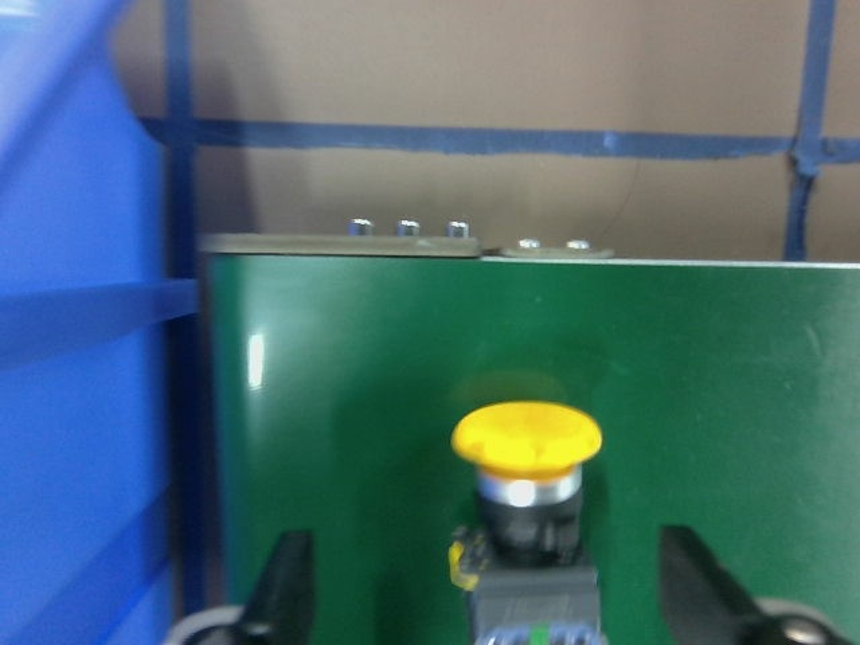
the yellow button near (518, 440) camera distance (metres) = 0.17
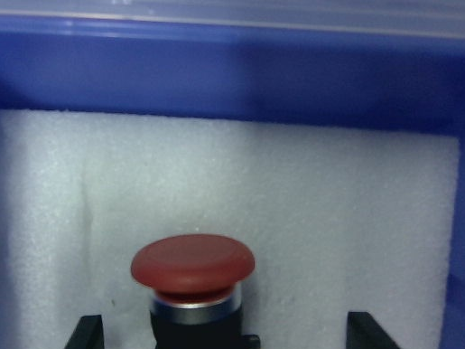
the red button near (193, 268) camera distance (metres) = 0.12
